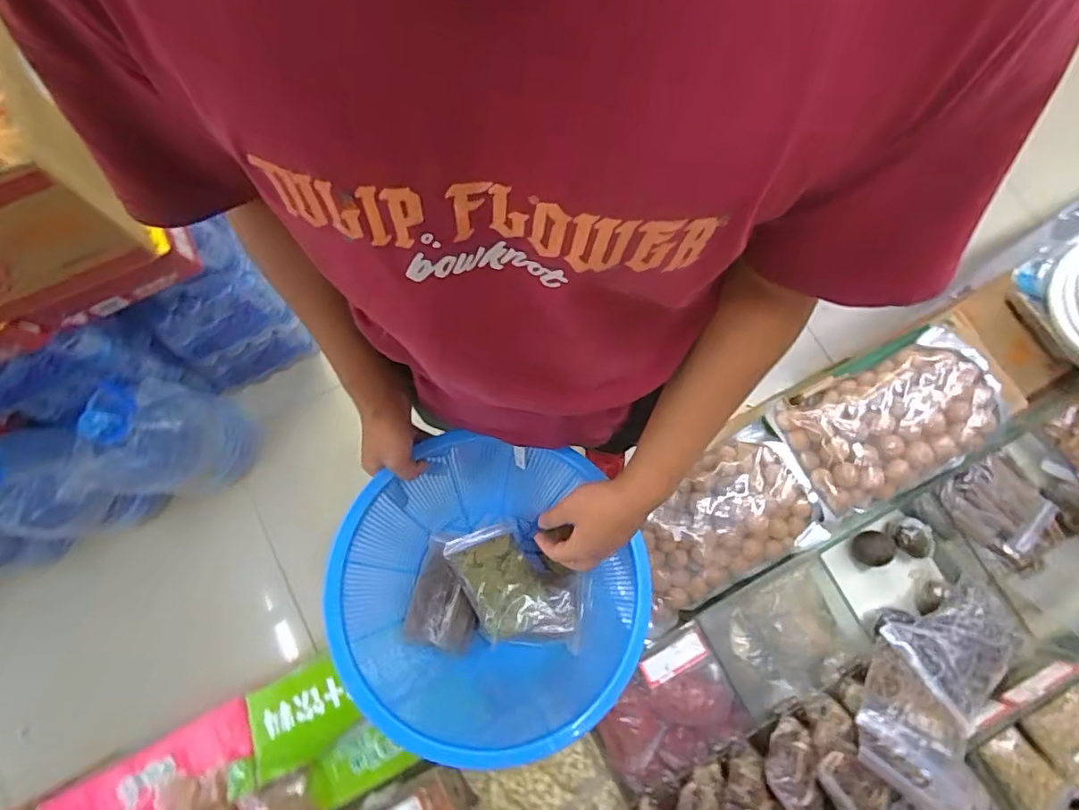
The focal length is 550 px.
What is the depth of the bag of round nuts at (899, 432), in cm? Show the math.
Edges: (801, 468), (993, 374)
Real size ≈ 32.4 cm
Size in pixels = √((993 - 801)² + (468 - 374)²) = 214 px
Distance from the camera = focal length × real size / size in pixels = 550 × 32.4 / 214 = 83.3 cm
